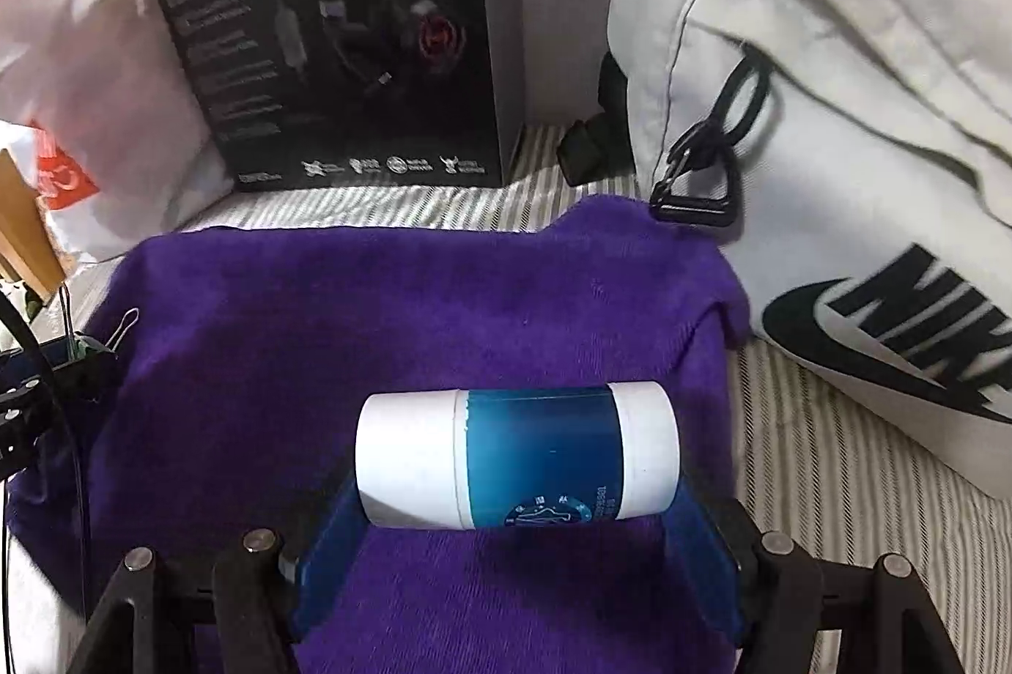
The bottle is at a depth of 96 mm.
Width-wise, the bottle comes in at 32 mm.
